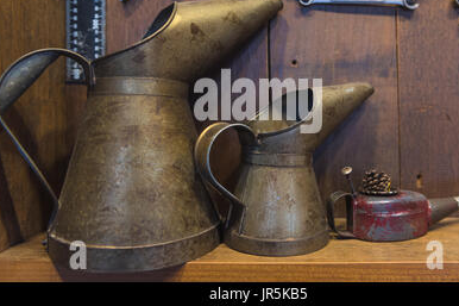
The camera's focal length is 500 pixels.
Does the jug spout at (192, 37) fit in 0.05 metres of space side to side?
No.
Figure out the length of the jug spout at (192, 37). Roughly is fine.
Roughly 0.25 metres.
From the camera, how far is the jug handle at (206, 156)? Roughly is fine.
Roughly 0.59 metres.
